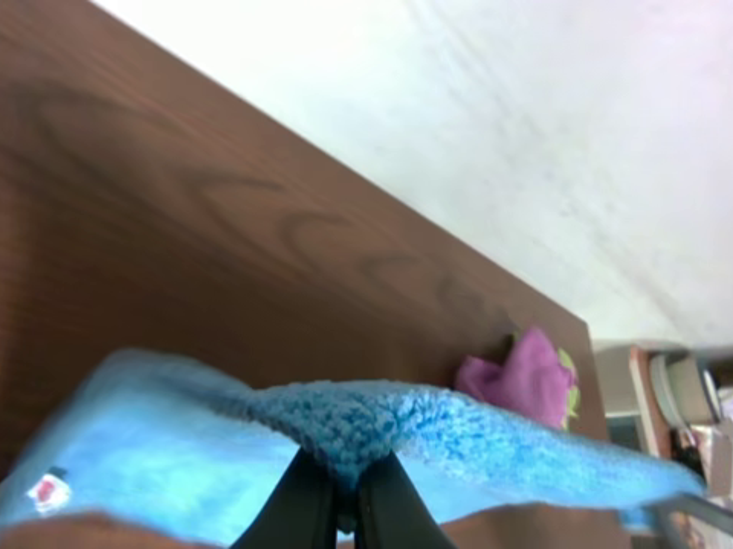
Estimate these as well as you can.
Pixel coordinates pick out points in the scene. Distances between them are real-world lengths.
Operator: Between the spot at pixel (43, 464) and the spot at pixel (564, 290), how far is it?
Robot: 84.7 centimetres
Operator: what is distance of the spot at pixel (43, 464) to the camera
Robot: 23.1 centimetres
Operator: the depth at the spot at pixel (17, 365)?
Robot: 24.6 centimetres
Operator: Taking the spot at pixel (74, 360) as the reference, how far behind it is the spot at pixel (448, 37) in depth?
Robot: 15.9 centimetres
